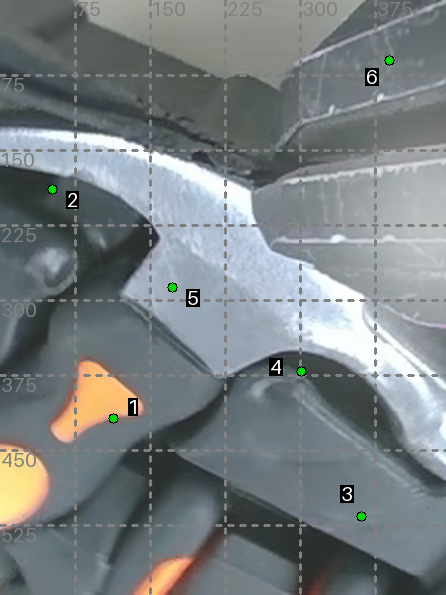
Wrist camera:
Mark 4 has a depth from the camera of 12 cm.
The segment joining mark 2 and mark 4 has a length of 5 cm.
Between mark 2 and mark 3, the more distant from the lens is mark 3.
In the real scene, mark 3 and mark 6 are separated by 10 cm, point to point.
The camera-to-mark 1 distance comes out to 14 cm.
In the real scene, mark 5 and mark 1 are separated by 3 cm, point to point.
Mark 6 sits 7 cm from the camera.
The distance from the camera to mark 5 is 12 cm.
